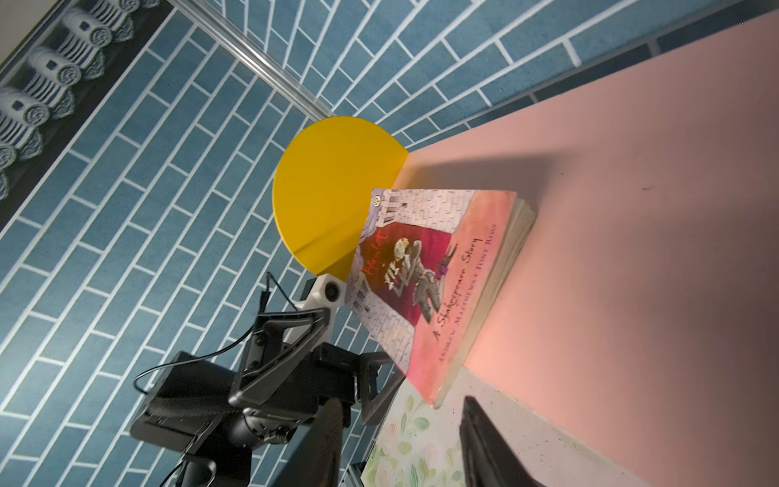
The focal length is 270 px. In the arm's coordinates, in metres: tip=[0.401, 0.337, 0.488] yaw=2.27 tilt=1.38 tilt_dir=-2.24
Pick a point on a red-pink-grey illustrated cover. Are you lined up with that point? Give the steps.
Red-pink-grey illustrated cover: at (431, 237)
Going straight down, the gripper lands at: (503, 451)
Error right in the picture ≈ -0.011 m
Error up in the picture ≈ 0.139 m
Picture right, in the arm's axes = (cos(yaw), sin(yaw)) = (cos(2.27), sin(2.27)) = (-0.644, 0.765)
Picture up, in the arm's axes = (-sin(yaw), cos(yaw)) = (-0.765, -0.644)
Move = error right * picture right + error up * picture up = -0.011 * (-0.644, 0.765) + 0.139 * (-0.765, -0.644) = (-0.099, -0.098) m
New position = tip + move = (0.401, 0.337) + (-0.099, -0.098) = (0.302, 0.239) m
Length of the move = sqrt((-0.099)^2 + (-0.098)^2) = 0.139 m
Lined up (within 0.02 m)? 0.139 >= 0.02, so no
